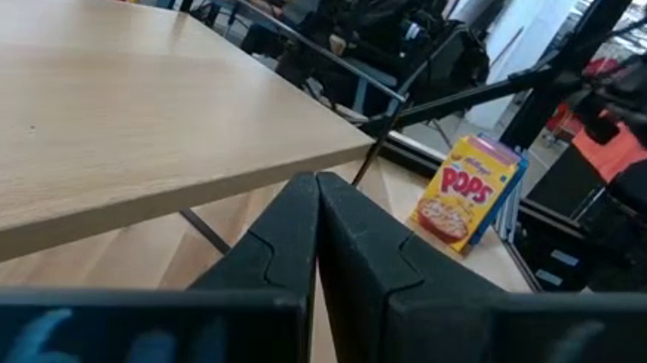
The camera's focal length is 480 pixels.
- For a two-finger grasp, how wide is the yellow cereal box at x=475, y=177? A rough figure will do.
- 0.08 m
